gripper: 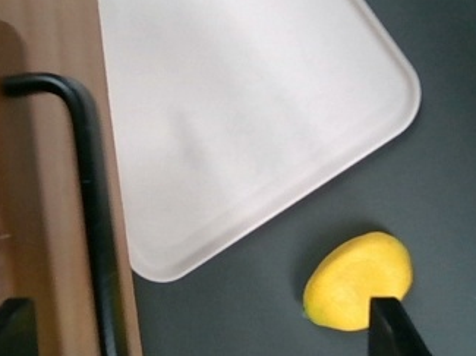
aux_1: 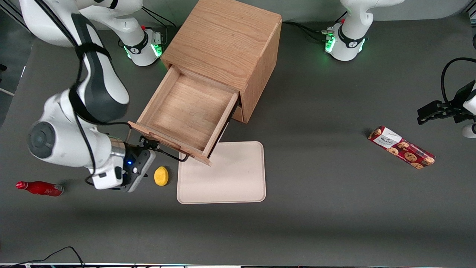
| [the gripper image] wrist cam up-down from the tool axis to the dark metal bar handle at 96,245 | up: 1.0 cm |
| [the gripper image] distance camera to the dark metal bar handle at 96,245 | 17.5 cm |
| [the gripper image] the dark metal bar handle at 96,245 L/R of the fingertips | left |
